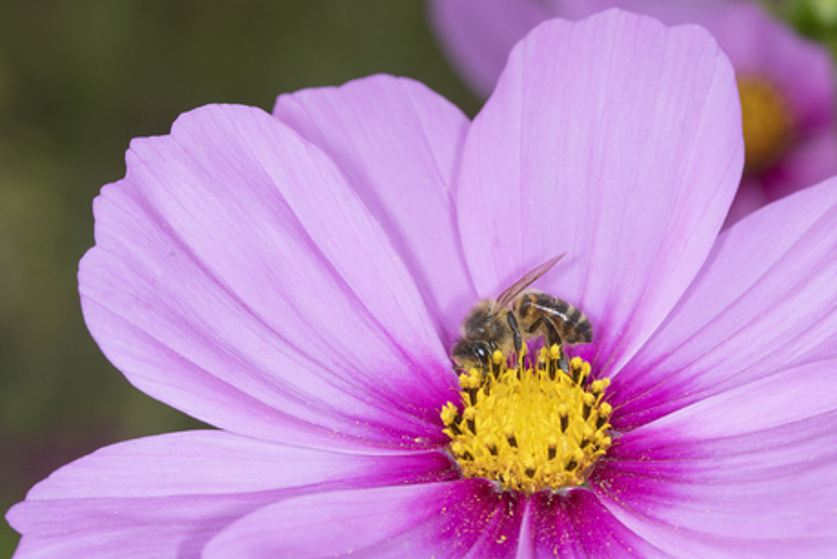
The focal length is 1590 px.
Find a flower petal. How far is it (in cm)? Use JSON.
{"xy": [259, 292], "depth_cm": 13.8}
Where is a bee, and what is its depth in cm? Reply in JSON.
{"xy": [519, 323], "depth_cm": 14.7}
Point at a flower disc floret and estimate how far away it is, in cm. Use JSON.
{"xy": [530, 421], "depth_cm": 14.2}
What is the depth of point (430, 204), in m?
0.149
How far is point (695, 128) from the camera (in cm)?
14.1
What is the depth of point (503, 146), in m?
0.146
